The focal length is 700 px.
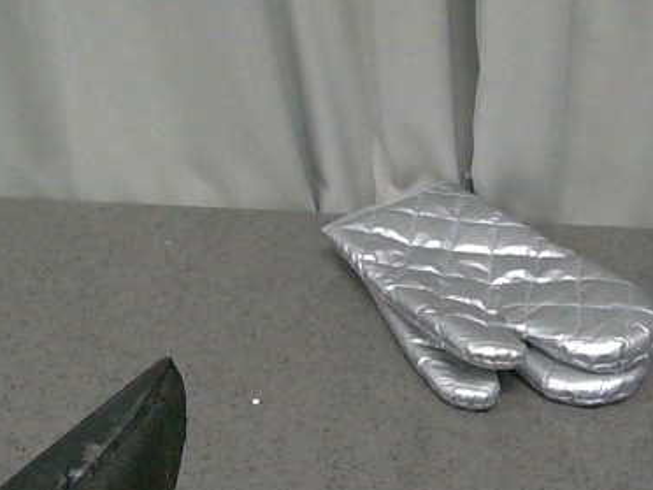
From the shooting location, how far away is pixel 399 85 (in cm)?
62.0

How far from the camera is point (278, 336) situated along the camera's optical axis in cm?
55.3

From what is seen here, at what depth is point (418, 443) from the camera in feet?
1.49

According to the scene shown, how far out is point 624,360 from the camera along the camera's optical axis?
458 millimetres

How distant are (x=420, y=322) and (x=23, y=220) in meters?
0.42

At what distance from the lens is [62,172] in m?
0.73

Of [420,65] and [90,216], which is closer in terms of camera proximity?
[420,65]

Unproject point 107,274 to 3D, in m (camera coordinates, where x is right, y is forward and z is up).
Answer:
(-0.187, 0.628, -0.026)

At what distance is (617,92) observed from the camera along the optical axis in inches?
23.74

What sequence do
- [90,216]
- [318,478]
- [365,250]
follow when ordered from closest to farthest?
1. [318,478]
2. [365,250]
3. [90,216]

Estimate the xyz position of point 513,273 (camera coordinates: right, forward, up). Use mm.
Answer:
(151, 554, -23)

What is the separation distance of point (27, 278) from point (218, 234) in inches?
6.54

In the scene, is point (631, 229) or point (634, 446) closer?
point (634, 446)

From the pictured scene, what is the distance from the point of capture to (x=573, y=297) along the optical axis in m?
0.51

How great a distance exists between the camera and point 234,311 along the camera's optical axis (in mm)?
580

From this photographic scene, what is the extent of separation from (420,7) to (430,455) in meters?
0.36

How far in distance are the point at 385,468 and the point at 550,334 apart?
148 mm

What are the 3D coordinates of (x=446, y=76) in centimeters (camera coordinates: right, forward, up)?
(10.7, 61.4, 14.9)

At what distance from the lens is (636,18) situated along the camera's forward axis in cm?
56.4

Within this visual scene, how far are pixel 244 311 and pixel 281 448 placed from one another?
0.15m

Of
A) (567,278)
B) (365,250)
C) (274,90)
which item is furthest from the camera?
(274,90)
